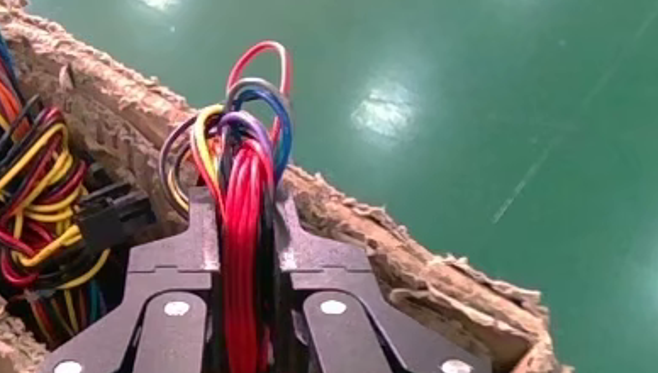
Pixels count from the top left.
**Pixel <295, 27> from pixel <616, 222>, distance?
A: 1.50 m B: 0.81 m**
B: 0.81 m

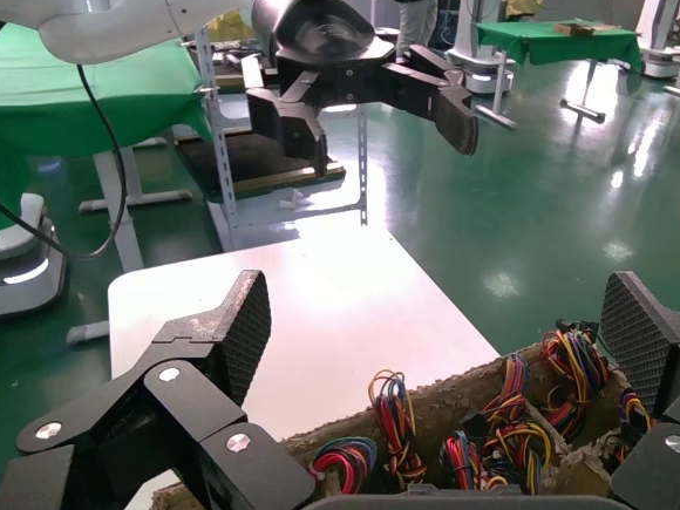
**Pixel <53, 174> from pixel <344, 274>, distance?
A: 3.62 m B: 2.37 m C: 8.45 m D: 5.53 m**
B: 2.37 m

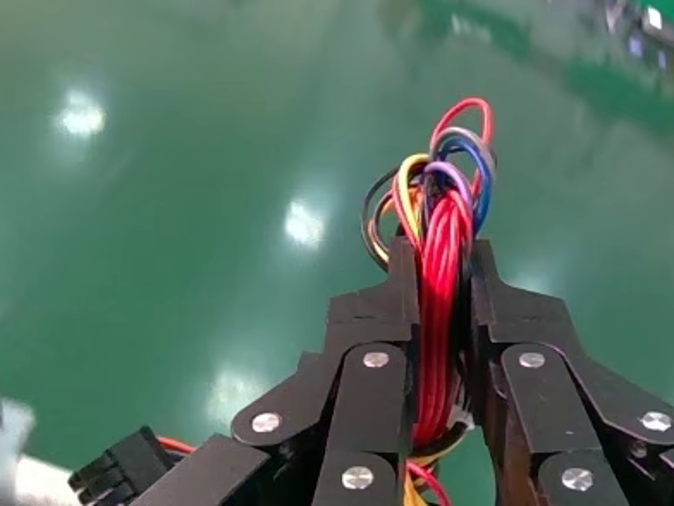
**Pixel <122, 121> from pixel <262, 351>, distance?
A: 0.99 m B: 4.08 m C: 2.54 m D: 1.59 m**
A: 0.99 m

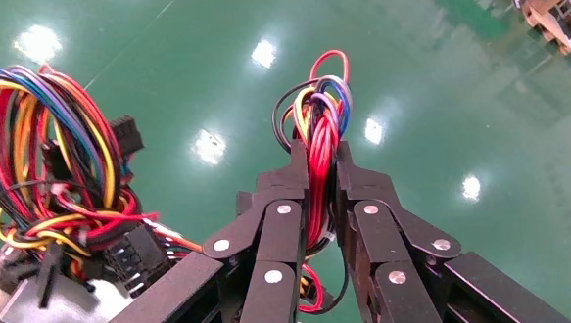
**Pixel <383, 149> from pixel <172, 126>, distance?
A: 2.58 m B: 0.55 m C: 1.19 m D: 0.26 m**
C: 1.19 m

